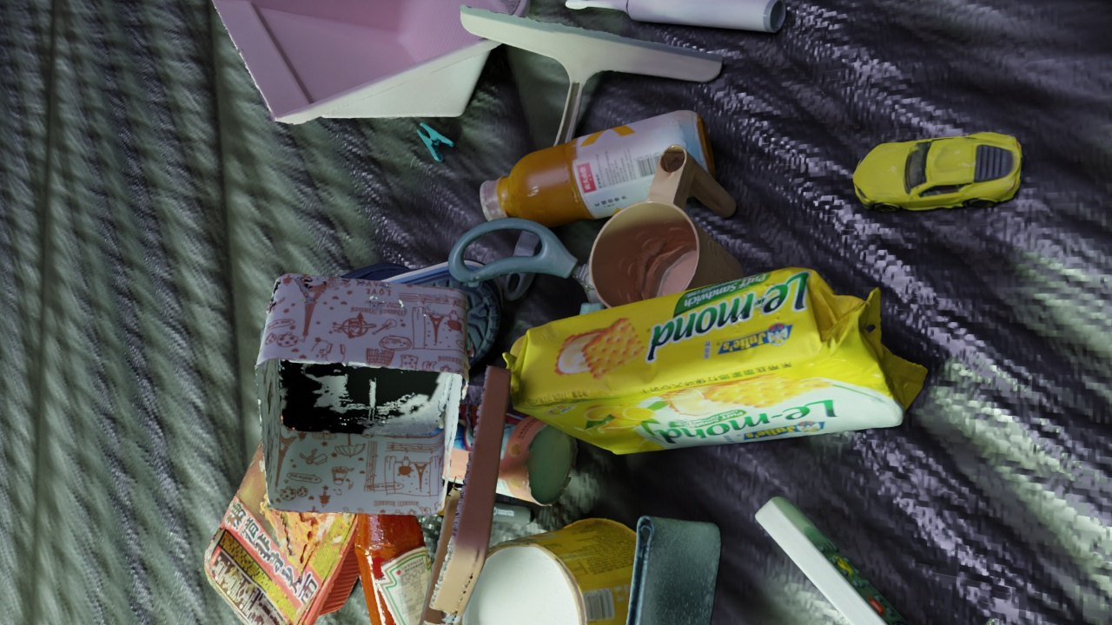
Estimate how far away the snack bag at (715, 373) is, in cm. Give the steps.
Opposite edges: (514, 408), (922, 365)
True size across the view ≈ 26.9 cm
Size in pixels = √((922 − 514)² + (408 − 365)²) = 410 px
Focal length ≈ 800 px
Distance = focal length × true size ÷ size in pixels = 800 × 26.9 ÷ 410 = 52.5 cm
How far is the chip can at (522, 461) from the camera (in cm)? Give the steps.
Opposite edges: (452, 440), (571, 469)
True size across the view ≈ 10.5 cm
Size in pixels = √((571 − 452)² + (469 − 440)²) = 122 px
Distance = focal length × true size ÷ size in pixels = 800 × 10.5 ÷ 122 = 68.9 cm
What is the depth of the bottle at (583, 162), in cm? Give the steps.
Opposite edges: (482, 208), (709, 143)
True size across the view ≈ 19.2 cm
Size in pixels = √((709 − 482)² + (208 − 143)²) = 236 px
Distance = focal length × true size ÷ size in pixels = 800 × 19.2 ÷ 236 = 65.1 cm
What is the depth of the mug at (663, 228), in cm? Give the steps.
Opposite edges: (671, 145), (671, 294)
True size across the view ≈ 10.9 cm
Size in pixels = 294 − 145 = 149 px
Distance = focal length × true size ÷ size in pixels = 800 × 10.9 ÷ 149 = 58.5 cm
